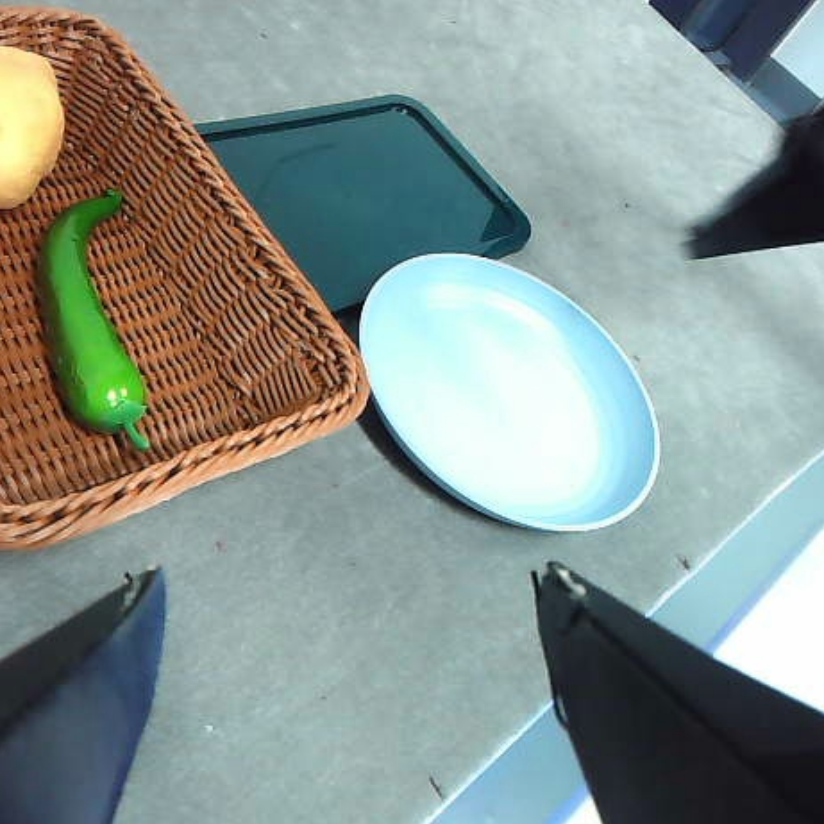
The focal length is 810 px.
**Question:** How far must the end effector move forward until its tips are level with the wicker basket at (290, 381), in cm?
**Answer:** 27.2 cm.

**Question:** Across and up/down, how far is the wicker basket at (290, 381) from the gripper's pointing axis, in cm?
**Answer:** Left by 3.2 cm; down by 4.6 cm.

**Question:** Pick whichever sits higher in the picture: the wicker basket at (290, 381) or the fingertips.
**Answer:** The wicker basket at (290, 381).

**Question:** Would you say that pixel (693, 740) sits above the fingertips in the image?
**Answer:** No.

